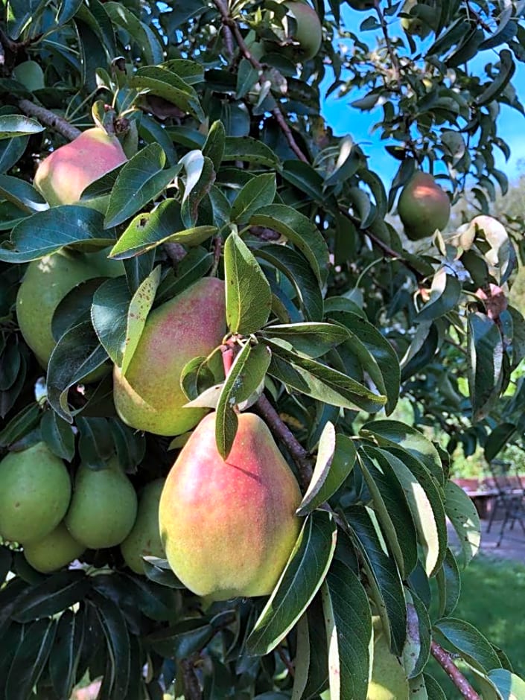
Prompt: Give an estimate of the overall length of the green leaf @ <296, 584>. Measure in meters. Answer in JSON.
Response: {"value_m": 0.082}

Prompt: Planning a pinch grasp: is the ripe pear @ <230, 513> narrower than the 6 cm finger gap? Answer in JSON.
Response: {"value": false}

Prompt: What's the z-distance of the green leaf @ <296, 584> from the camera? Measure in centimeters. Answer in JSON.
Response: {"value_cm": 53.2}

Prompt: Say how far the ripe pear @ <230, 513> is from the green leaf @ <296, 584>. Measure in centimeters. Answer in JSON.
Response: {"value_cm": 5.1}

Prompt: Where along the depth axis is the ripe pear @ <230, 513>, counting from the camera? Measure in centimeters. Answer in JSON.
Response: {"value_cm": 53.1}

